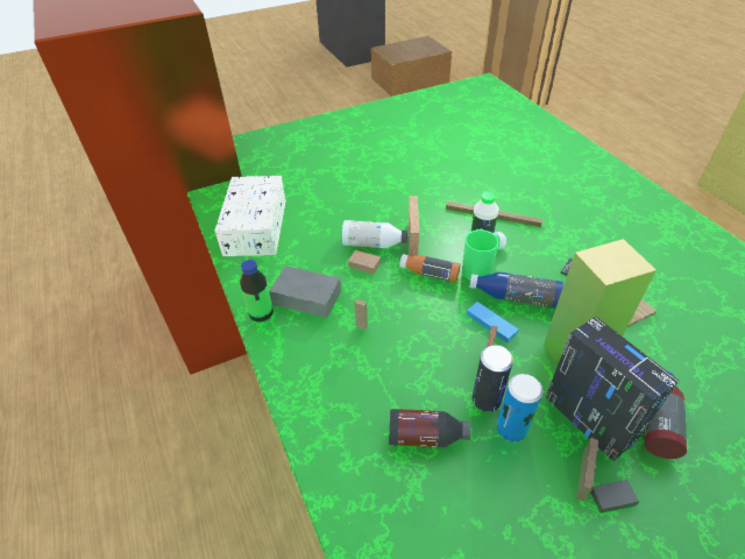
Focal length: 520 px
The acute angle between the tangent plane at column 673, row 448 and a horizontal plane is 90°.
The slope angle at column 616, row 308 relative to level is 90°.
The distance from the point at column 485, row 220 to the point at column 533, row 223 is 15.8 cm.
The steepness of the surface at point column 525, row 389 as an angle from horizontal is 0°.
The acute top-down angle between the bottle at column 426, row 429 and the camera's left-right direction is 4°.
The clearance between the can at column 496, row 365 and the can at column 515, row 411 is 1.5 cm.
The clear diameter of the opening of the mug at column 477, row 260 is 6.7 cm.
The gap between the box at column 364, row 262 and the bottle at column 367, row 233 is 1.8 cm.
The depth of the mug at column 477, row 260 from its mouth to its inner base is 8.5 cm.
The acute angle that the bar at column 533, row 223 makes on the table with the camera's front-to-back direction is 70°.
